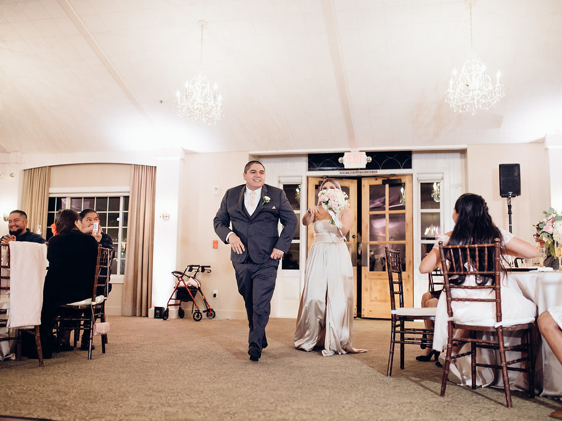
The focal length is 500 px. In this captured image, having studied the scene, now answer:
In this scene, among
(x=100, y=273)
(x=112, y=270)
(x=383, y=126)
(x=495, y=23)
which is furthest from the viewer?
(x=112, y=270)

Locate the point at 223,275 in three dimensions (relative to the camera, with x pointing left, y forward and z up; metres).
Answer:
(0.98, 8.40, -1.11)

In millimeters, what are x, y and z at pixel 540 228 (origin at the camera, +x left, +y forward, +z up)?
(-1973, 3807, -141)

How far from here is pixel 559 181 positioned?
24.0 ft

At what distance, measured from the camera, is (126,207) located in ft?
29.7

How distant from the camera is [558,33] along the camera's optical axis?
578 cm

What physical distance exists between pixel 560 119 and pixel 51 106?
25.1 feet

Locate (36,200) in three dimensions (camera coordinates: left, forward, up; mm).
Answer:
(4529, 9078, 183)

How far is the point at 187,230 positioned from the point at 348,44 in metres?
4.24

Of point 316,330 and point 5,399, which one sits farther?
point 316,330

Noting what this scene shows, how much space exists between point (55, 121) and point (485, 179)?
276 inches

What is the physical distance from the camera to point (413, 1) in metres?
5.52

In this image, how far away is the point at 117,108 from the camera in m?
7.72

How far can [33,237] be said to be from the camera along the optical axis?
5173 mm

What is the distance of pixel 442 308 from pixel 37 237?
417 cm

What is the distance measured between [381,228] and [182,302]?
11.9 feet

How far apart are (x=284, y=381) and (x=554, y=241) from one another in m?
2.18

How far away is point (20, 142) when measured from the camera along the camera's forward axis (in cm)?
878

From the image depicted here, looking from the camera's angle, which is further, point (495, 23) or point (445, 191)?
point (445, 191)

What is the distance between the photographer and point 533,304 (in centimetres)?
314

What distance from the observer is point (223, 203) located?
4557 millimetres

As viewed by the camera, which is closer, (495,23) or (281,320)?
(495,23)

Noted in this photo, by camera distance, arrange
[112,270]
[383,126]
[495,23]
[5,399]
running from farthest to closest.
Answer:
[112,270], [383,126], [495,23], [5,399]
